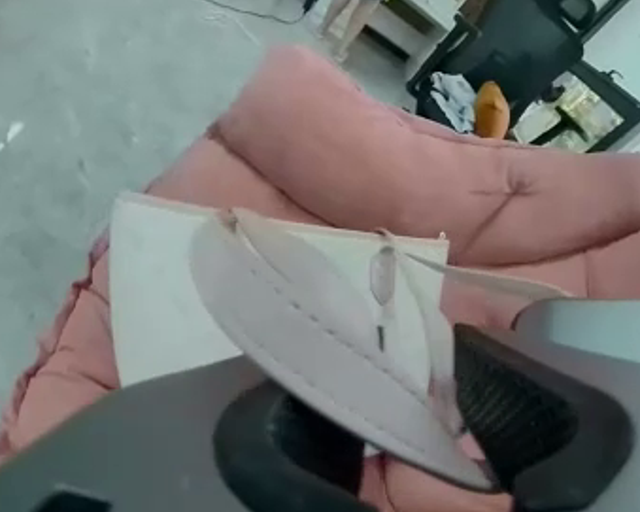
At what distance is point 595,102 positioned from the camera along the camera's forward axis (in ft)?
3.35

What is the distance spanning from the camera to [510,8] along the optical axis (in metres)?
0.73

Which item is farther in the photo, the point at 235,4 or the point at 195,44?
the point at 235,4

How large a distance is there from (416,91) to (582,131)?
677 mm

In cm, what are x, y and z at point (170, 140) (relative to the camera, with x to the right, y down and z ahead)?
(-56.9, -38.7, 102.0)

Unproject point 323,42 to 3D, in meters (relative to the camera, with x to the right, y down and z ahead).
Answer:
(-0.081, -1.654, 1.926)

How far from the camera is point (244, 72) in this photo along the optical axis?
1346mm

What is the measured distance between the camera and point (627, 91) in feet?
2.55

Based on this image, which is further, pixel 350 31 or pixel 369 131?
pixel 350 31

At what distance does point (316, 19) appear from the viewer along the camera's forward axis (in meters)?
2.01

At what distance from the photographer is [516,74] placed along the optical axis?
0.93 metres

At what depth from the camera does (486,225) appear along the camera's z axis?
0.39m

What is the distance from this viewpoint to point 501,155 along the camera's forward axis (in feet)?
1.19

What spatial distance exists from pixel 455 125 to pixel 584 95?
1.38 m

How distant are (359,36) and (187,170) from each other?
2923 mm

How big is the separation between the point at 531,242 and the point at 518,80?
1145mm
